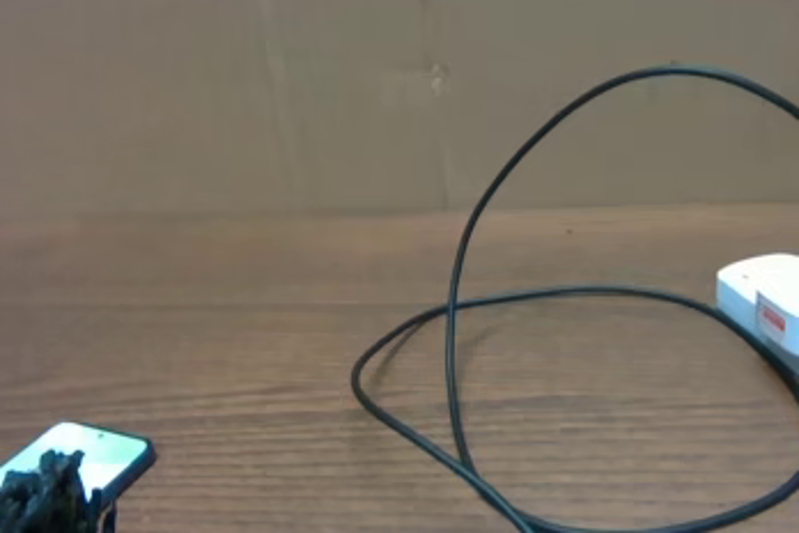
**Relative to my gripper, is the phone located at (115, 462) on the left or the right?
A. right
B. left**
B

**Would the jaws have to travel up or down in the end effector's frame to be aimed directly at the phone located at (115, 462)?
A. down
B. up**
A

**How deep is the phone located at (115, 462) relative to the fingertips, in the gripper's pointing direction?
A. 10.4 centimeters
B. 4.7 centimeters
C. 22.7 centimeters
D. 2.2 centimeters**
C

